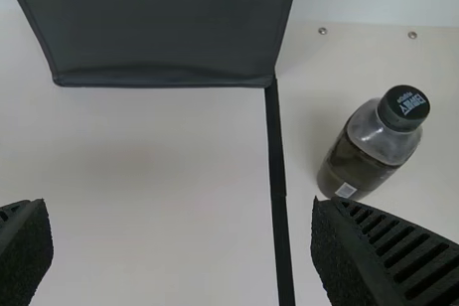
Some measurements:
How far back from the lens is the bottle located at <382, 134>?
34.9 centimetres
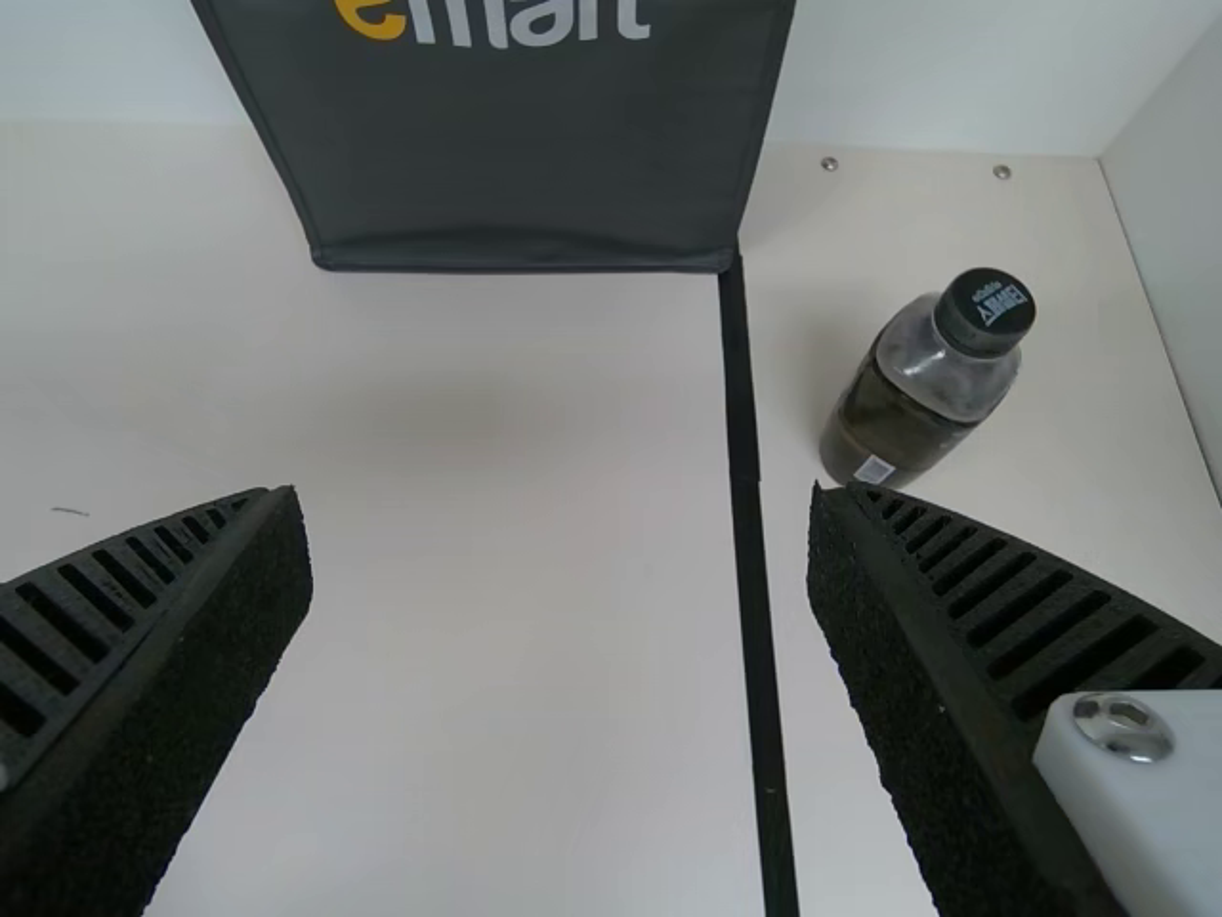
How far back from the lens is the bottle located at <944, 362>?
34.9 centimetres
